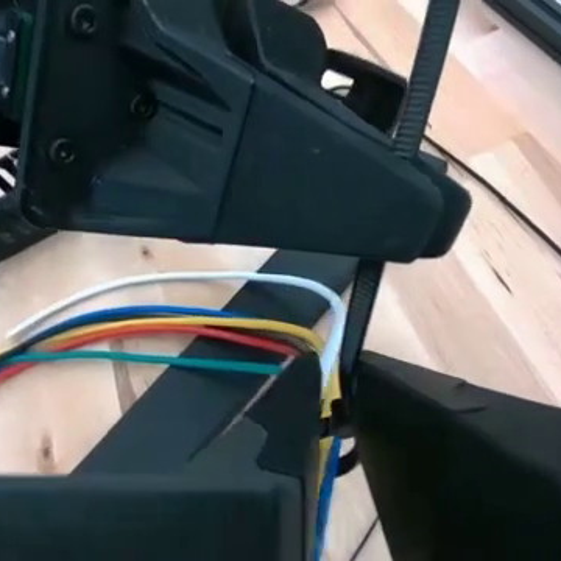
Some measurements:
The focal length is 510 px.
From the camera's view, which way should the gripper move to get away from the black strip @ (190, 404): right or left? right
If you kept only the pixel columns with index above width / 2, would the black strip still be visible? no
